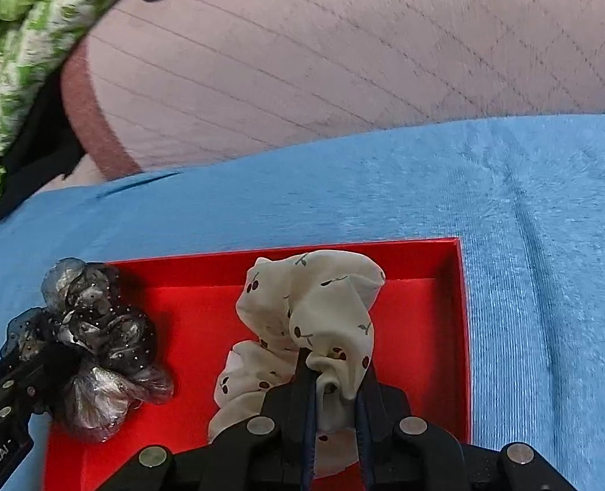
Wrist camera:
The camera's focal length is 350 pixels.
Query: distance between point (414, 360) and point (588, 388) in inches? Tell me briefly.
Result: About 3.5 inches.
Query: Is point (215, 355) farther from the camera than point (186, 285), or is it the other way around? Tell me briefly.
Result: Looks like point (186, 285).
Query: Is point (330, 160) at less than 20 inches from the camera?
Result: yes
